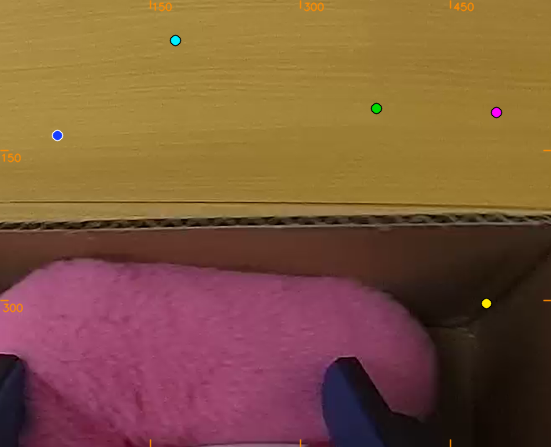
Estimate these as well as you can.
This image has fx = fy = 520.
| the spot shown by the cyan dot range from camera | 27 centimeters. |
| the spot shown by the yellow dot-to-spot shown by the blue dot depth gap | 8 centimeters. |
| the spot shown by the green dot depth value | 24 centimeters. |
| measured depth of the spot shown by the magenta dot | 24 centimeters. |
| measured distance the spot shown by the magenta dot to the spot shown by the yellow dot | 12 centimeters. |
